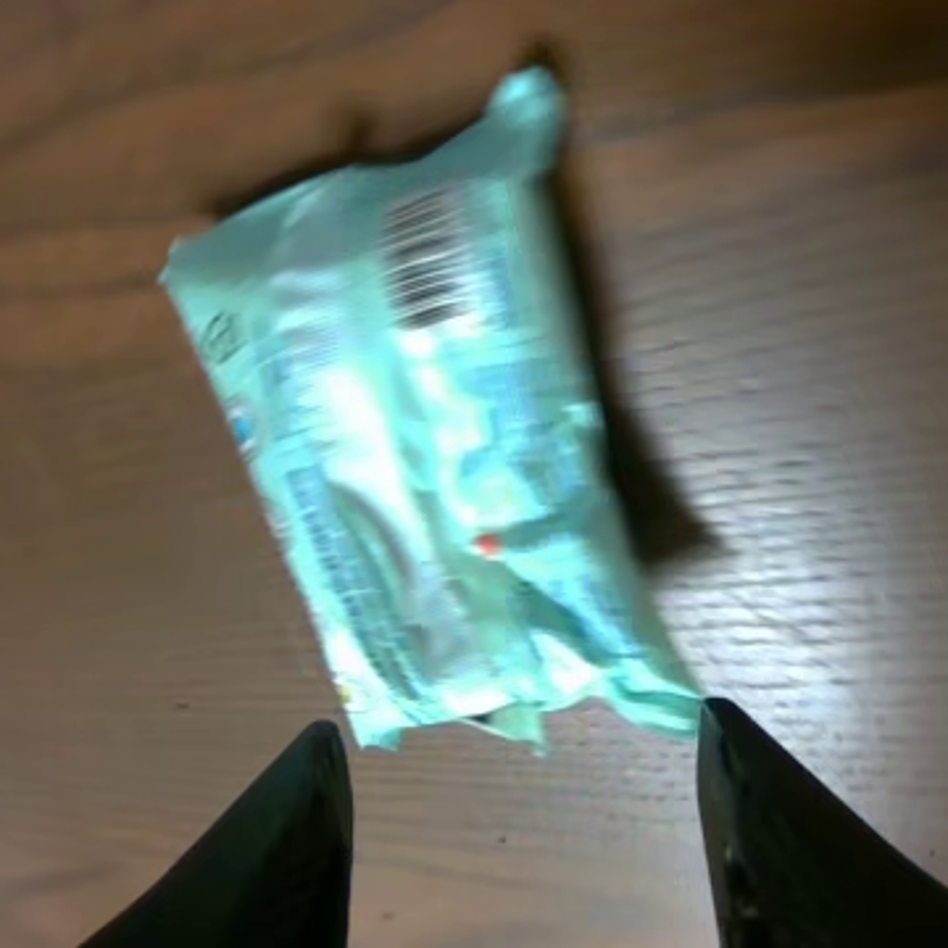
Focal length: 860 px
Operator: To center the green packet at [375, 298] on the gripper's axis, what sideways and vertical motion is required? Answer in a sentence.
Robot: The lateral and vertical move bringing the gripper in line with the green packet is 2.1 cm left and 3.7 cm up.
Operator: How far ahead of your fingertips is the green packet, counting only the way the gripper faces? Answer in a sentence.
Robot: The approach depth from the fingertips to the green packet is about 7.4 cm.
